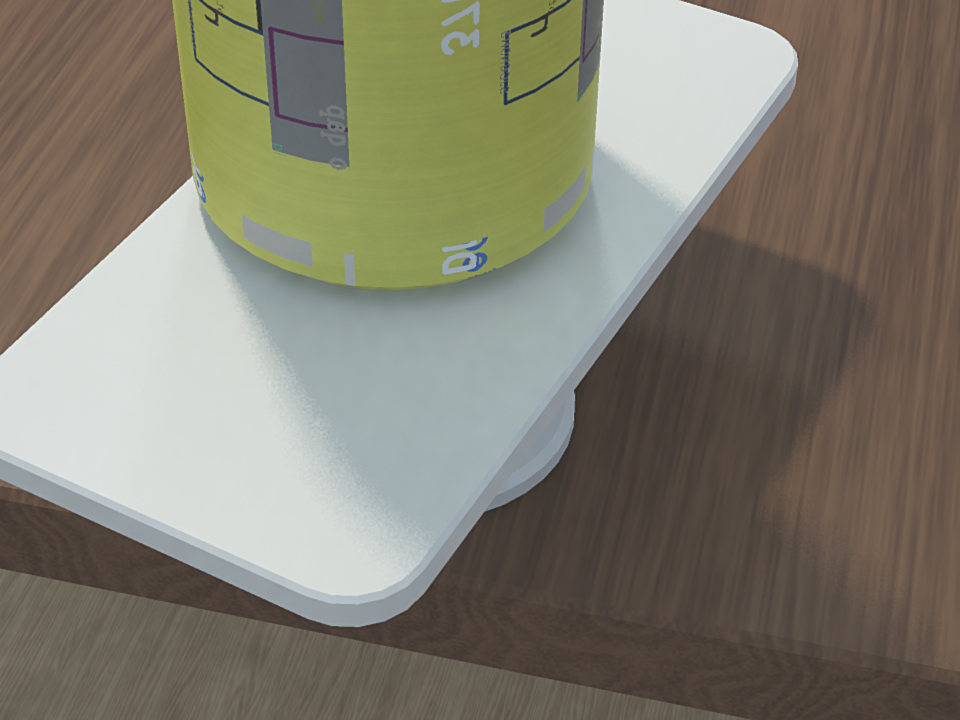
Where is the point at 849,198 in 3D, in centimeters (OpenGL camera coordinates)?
(9.5, 4.2, -49.7)

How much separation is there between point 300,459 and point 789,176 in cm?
20.5

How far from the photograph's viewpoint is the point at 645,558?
40.8cm

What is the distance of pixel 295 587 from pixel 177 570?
0.106m

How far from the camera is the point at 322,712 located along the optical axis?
136.3cm

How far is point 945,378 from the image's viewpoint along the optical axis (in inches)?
17.68

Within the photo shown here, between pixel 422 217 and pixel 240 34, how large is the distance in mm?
48

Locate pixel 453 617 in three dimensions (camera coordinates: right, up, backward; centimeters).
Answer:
(-0.6, -5.5, -41.2)

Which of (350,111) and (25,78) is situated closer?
(350,111)

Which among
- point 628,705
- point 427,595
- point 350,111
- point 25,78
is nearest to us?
point 350,111

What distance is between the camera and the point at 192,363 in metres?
0.363

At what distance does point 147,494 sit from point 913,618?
0.530 ft

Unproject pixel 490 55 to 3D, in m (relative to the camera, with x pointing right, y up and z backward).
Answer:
(0.002, 0.053, -0.339)

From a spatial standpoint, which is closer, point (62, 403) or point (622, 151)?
point (62, 403)

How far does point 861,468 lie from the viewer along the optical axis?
42.8 cm

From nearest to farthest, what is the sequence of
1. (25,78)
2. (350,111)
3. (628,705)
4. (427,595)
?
(350,111) → (427,595) → (25,78) → (628,705)

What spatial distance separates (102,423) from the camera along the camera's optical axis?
351mm

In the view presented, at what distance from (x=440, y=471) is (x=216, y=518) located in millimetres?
40

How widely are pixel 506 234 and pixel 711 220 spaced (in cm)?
13.2

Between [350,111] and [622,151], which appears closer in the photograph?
[350,111]

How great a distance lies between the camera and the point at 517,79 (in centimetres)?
34.6

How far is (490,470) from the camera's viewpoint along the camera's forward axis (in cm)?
34.4

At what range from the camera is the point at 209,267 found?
0.383m
